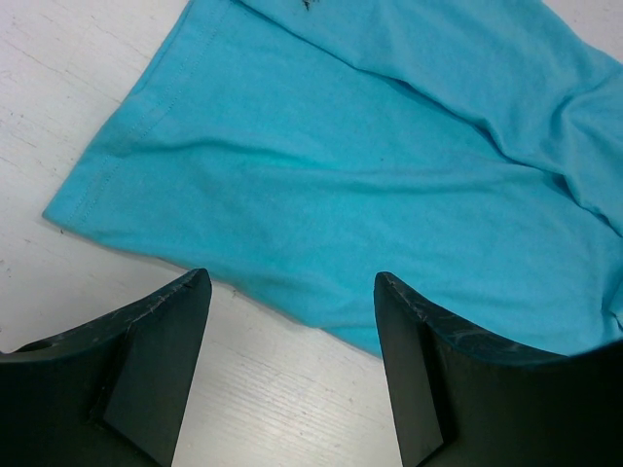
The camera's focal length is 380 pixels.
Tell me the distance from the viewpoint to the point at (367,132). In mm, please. 250 millimeters.
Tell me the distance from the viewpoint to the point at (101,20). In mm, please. 212 millimeters.
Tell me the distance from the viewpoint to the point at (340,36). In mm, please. 246 millimeters.
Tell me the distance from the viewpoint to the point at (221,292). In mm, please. 221 millimeters.
